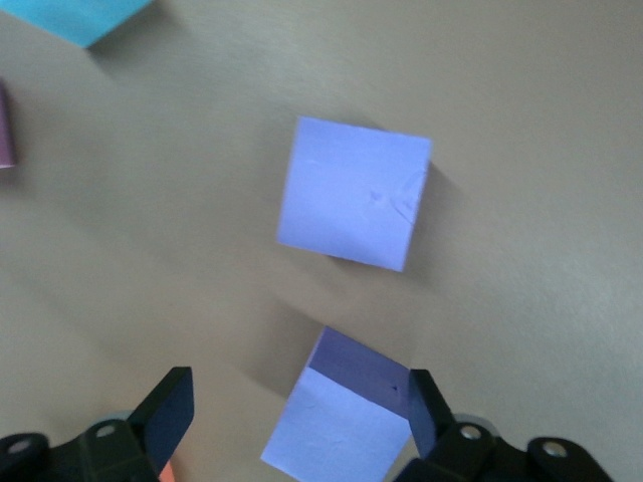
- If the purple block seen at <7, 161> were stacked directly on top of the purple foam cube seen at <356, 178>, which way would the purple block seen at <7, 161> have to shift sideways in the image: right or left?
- Right.
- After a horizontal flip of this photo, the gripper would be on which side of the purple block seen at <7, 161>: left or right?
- Left.
